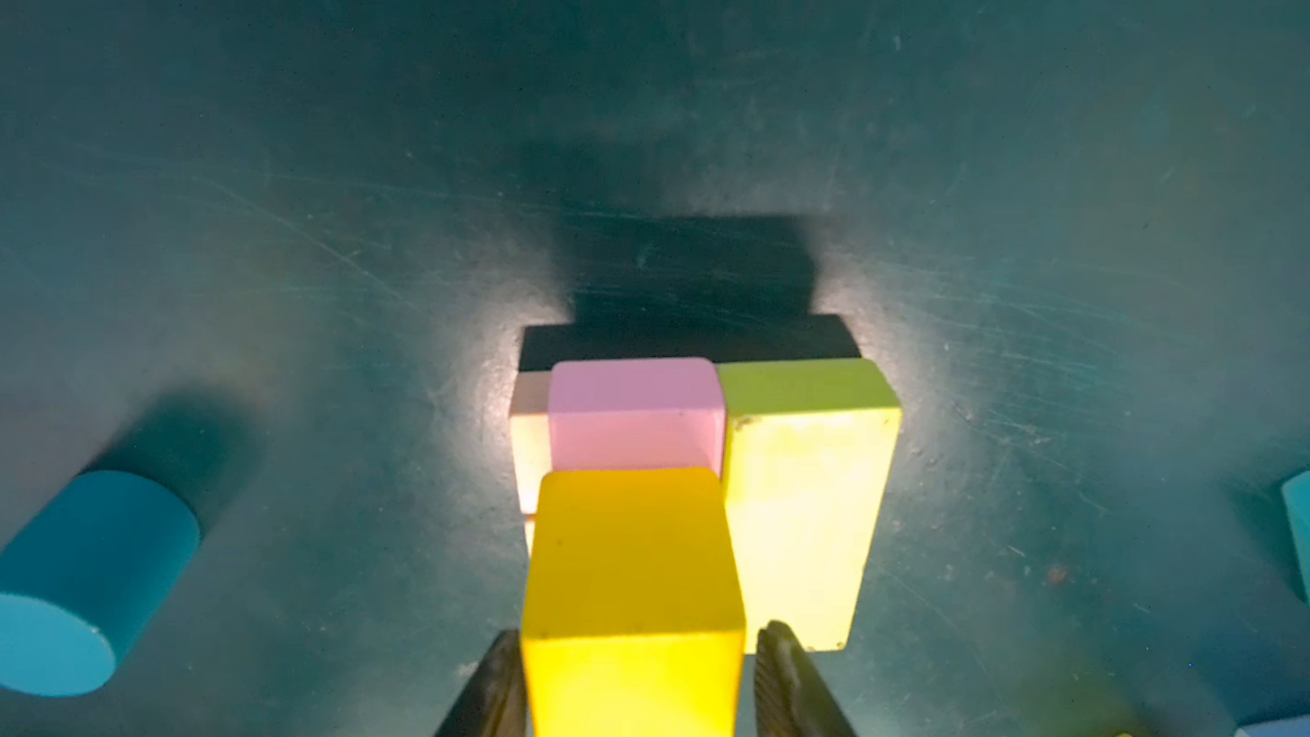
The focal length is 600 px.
1. In the wrist camera's frame, what's the left/right, up/down and forward/back translation from the lime slab at column 807, row 506 to the pink slab at column 634, row 412?
Options: left: 0.032 meters, up: 0.018 meters, back: 0.012 meters | right: 0.032 meters, up: 0.018 meters, back: 0.012 meters
left: 0.032 meters, up: 0.018 meters, back: 0.012 meters
2. Tell me whether the yellow cube at column 634, row 610 needs to go down or up in the image to reach the pink slab at column 634, row 412.
Options: up | down
up
